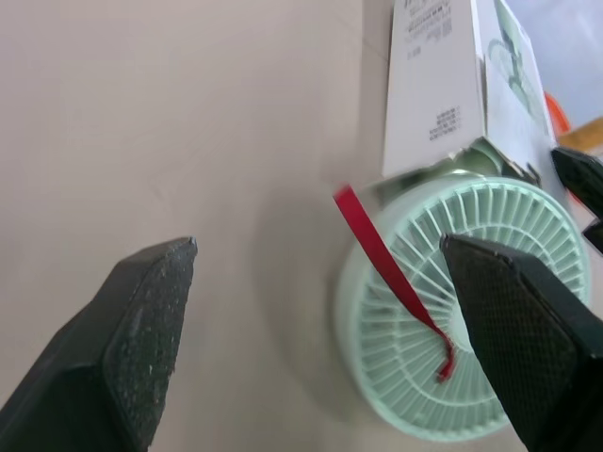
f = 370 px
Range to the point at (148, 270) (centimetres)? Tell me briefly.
About 7.0 cm from the camera.
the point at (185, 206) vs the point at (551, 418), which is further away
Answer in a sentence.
The point at (185, 206), it's more distant.
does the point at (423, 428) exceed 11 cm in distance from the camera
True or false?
True
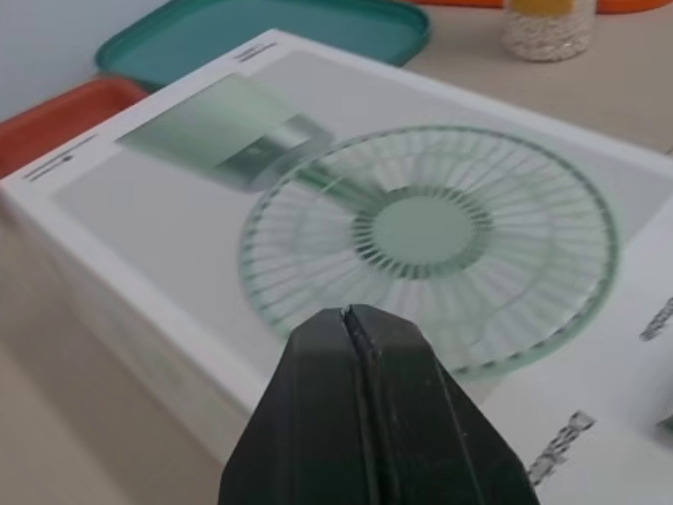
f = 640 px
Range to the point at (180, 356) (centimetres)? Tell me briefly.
About 17.5 cm from the camera.
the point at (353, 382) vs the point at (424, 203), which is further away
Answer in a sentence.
The point at (424, 203), it's more distant.
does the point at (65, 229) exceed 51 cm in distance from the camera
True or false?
False
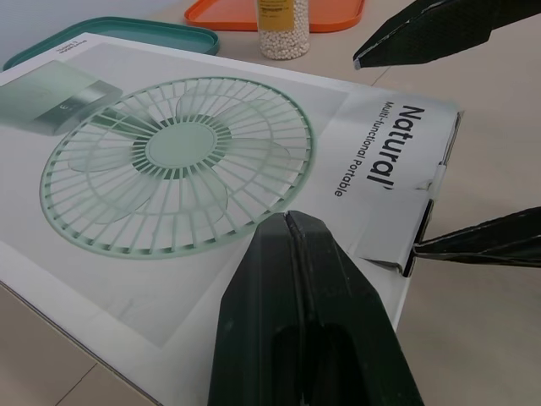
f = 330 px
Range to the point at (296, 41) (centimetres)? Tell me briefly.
About 33.3 cm from the camera.
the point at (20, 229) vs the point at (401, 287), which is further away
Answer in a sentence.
The point at (20, 229), it's more distant.
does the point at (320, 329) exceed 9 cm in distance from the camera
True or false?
False
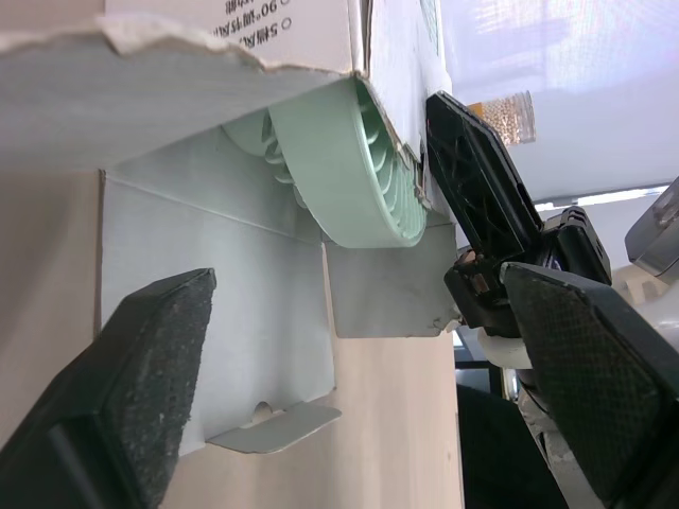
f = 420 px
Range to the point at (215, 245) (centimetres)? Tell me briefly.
About 14.3 cm from the camera.
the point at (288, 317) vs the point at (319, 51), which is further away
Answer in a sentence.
The point at (288, 317), it's more distant.
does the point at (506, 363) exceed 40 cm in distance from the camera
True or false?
False
